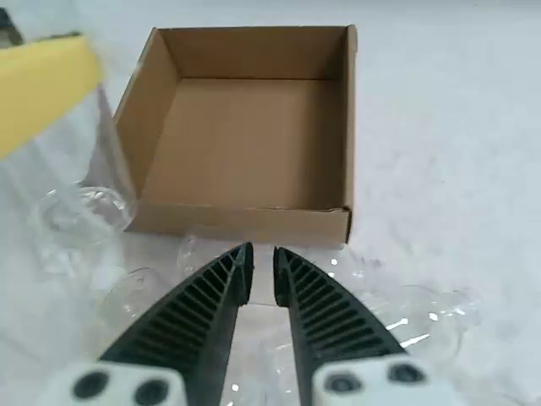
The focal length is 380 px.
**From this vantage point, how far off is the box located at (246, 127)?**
That's 29.3 centimetres.

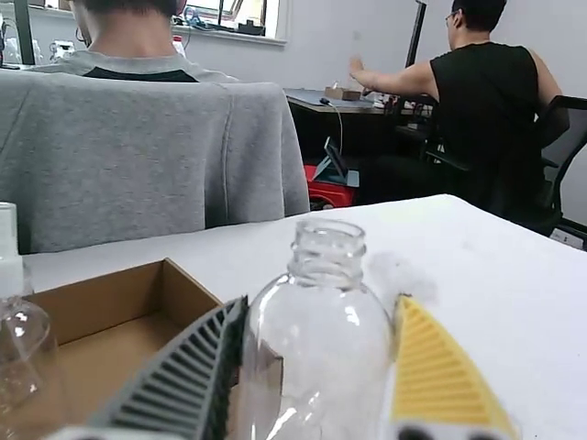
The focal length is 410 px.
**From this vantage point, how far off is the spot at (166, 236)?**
That's 49.9 centimetres.

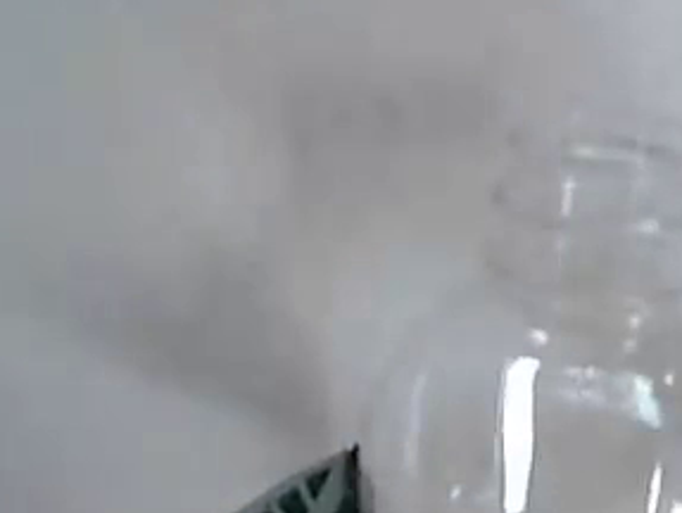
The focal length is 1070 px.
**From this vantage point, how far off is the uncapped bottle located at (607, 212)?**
That's 11.4 centimetres.

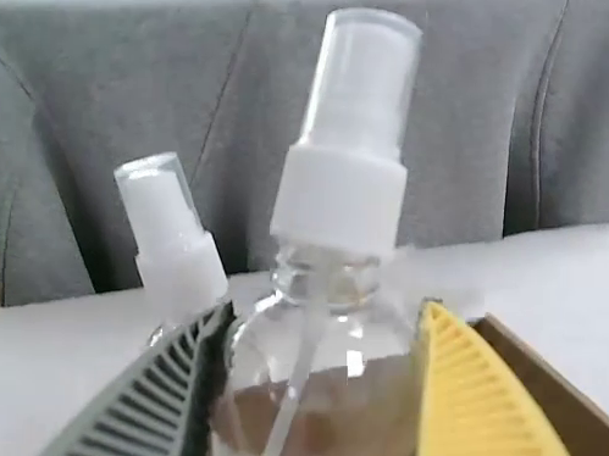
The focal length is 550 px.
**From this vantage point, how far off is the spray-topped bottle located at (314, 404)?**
That's 10.3 centimetres.

